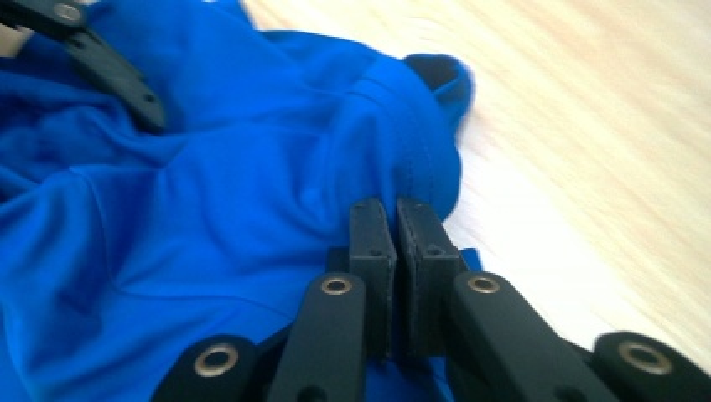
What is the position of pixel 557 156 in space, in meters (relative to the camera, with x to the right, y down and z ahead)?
(0.087, -0.019, 0.156)

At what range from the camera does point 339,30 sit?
0.628ft

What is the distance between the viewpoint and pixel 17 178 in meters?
0.122

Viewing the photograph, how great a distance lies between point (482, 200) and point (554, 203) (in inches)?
1.14

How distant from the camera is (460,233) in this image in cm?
14.0

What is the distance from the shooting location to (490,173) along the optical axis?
152 millimetres

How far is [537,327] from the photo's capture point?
5.7 cm

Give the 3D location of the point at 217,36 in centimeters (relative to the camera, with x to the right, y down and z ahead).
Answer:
(-6.5, -7.8, 17.2)

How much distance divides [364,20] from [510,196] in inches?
4.75

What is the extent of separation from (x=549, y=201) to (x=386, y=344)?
4.06 inches

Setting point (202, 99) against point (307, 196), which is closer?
point (307, 196)

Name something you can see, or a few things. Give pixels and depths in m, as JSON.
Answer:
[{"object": "garment", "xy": [208, 193], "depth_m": 0.133}]

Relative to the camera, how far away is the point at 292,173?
0.447ft

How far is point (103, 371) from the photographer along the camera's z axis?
9.3 cm

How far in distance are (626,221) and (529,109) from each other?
6.2cm

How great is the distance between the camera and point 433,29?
192 millimetres

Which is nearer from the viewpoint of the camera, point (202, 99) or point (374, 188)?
point (374, 188)

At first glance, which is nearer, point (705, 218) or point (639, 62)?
point (705, 218)
